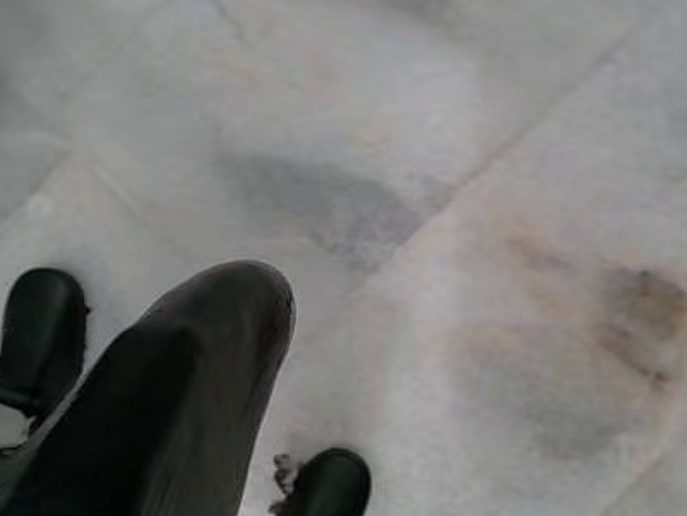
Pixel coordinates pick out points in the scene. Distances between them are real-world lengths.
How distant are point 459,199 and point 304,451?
27.6 cm

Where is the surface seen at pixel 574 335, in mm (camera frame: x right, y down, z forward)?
(220, 74, 643)

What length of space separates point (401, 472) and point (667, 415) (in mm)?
262

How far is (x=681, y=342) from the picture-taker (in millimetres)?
641

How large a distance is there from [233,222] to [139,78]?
0.153 m

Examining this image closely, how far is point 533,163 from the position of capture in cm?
64.7

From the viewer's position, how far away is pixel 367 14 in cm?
65.0

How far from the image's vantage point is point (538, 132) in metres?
0.647

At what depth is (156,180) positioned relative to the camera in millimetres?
652

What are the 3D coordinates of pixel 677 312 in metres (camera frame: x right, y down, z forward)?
(0.323, 0.053, 0.643)

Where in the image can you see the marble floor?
(432, 102)

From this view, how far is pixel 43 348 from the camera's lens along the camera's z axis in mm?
591

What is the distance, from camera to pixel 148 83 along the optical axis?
0.651 meters

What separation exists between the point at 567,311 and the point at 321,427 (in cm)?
25.7

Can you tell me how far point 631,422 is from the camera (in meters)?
0.639
